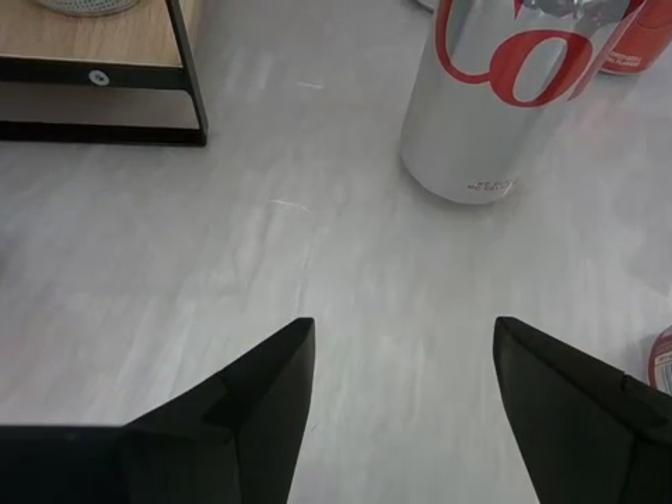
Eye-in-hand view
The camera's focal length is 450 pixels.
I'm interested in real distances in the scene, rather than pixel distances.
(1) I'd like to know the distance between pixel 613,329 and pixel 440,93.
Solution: 5.2 in
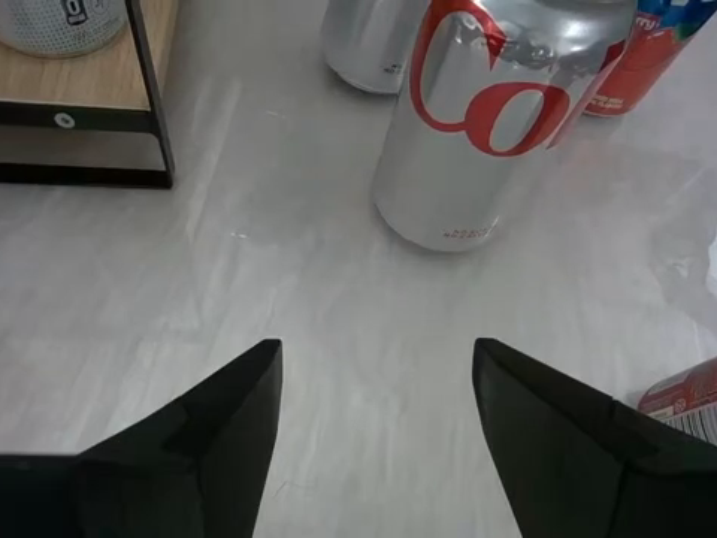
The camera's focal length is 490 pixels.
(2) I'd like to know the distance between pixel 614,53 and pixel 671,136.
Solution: 8.3 in
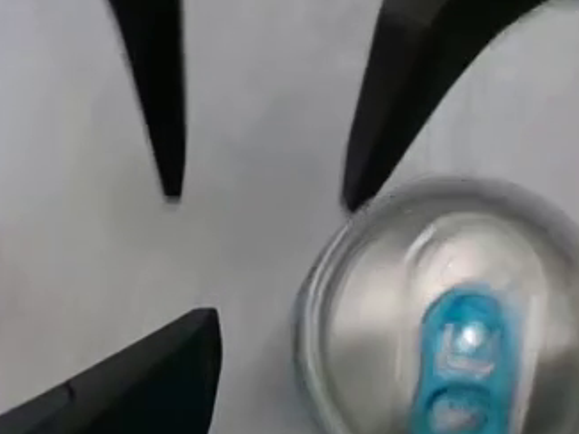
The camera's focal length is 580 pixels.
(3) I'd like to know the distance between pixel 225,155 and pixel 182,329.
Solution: 5.9 in
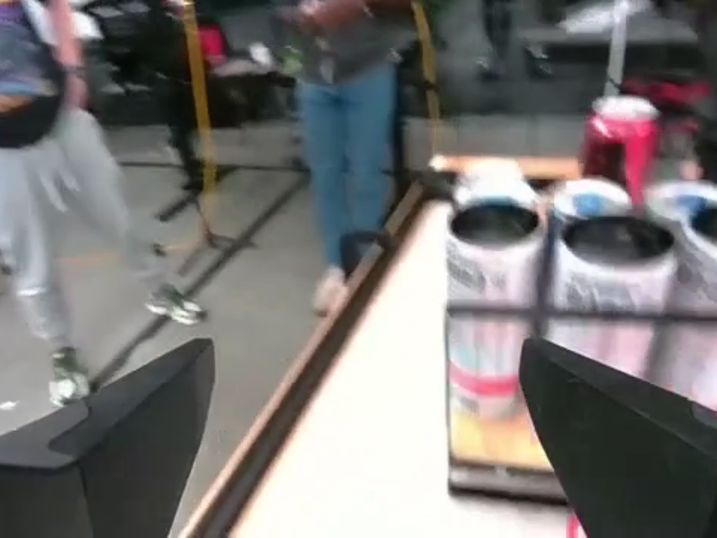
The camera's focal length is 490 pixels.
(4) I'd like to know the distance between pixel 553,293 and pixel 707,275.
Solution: 2.9 in
